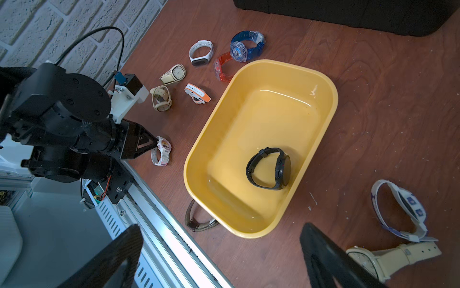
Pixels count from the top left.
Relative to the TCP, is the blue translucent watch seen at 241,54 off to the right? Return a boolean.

true

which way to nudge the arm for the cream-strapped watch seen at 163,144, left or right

left

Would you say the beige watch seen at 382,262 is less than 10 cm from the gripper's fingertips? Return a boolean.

false

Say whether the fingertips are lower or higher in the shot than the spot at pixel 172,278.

higher

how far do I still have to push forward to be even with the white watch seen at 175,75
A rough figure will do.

38 cm

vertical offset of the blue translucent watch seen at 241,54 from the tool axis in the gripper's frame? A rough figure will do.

up by 9 cm

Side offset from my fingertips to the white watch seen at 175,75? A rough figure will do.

left by 13 cm

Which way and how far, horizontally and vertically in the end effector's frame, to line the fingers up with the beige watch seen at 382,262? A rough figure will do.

right by 18 cm; down by 10 cm

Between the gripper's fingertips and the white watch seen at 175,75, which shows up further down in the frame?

the gripper's fingertips

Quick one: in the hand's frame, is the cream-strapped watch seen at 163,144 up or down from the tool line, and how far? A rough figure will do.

down by 8 cm

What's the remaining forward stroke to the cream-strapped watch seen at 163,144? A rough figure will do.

25 cm

